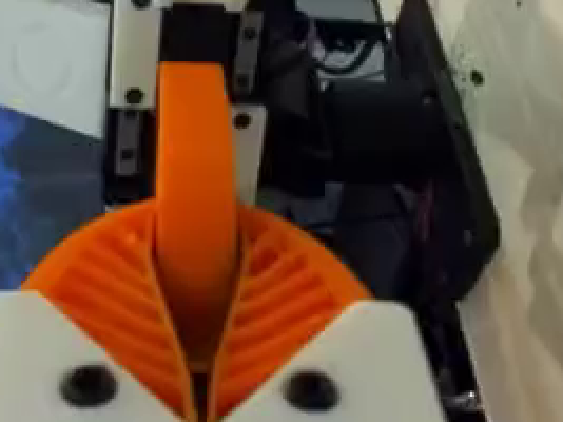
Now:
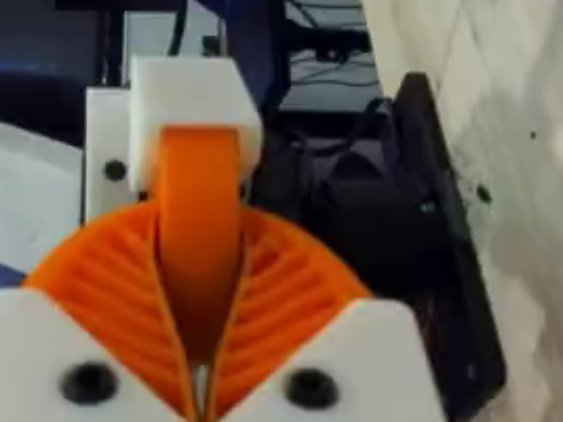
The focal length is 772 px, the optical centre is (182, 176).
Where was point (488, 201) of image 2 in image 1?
[480, 82]
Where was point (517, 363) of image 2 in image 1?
[510, 224]
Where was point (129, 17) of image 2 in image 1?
hidden
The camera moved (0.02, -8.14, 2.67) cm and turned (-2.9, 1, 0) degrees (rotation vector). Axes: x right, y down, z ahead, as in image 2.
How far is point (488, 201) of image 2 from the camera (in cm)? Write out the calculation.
Match in image 1: (480, 82)
Lens distortion: small
Without the rotation = (480, 82) rotated by (2.9, -1, 0) degrees = (467, 43)
Shift in y = 43 - 201 = -158 px
Pixels from centre = 43 - 176 = -133 px
Depth = (focal length * move down - pixels from centre * move ahead) / shift = (772 * (-8.14) - (-133) * 2.67) / (-158) = (-6284.08 - (-355.11)) / (-158) = -5928.97 / (-158) = 37.5 cm
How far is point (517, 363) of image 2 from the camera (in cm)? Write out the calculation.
Match in image 1: (510, 224)
Lens distortion: small
Without the rotation = (510, 224) rotated by (2.9, -1, 0) degrees = (494, 185)
Shift in y = 185 - 363 = -178 px
Pixels from centre = 185 - 176 = 9 px
Depth = (focal length * move down - pixels from centre * move ahead) / shift = (772 * (-8.14) - 9 * 2.67) / (-178) = (-6284.08 - 24.03) / (-178) = -6308.11 / (-178) = 35.4 cm
